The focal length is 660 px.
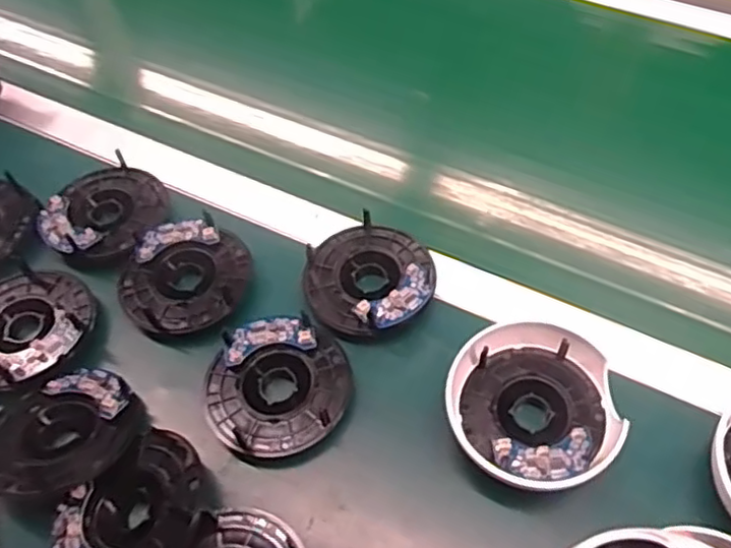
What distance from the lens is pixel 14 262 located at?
1.866 feet

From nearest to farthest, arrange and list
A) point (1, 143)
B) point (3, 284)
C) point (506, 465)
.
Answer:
1. point (506, 465)
2. point (3, 284)
3. point (1, 143)

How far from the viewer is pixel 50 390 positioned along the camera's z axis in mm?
482

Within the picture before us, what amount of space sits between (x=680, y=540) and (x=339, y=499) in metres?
0.23

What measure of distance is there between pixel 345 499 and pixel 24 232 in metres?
0.35

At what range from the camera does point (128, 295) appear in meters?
0.53

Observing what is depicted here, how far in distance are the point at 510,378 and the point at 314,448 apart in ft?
0.48

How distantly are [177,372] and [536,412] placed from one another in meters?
0.27

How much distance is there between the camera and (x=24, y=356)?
1.607 feet

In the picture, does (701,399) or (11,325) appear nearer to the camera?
(701,399)

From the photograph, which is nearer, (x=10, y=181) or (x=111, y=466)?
(x=111, y=466)

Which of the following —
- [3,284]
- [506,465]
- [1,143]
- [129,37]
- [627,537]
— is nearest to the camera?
[627,537]

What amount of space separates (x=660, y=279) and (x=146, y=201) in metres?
0.44

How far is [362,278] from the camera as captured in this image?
1.751 feet

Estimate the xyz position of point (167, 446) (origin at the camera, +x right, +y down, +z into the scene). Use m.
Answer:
(-0.131, 0.115, 0.447)

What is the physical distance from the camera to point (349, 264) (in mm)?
533

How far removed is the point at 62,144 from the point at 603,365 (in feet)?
1.98

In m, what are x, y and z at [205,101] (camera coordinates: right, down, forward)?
(-0.162, -0.177, 0.689)

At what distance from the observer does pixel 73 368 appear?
1.640 feet

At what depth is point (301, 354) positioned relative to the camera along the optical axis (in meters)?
0.49

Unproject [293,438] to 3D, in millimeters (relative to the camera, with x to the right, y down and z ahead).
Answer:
(-48, 112, 450)

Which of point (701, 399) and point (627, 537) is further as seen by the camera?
point (701, 399)

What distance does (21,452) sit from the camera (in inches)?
17.83
